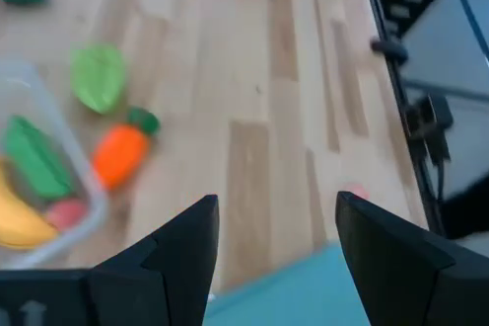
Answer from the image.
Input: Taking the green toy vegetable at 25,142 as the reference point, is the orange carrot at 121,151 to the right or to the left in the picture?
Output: right
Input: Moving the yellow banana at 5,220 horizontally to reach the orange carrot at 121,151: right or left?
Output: right
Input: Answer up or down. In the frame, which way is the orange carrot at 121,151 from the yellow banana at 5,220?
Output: up
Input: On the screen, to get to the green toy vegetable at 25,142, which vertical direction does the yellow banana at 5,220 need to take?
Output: up
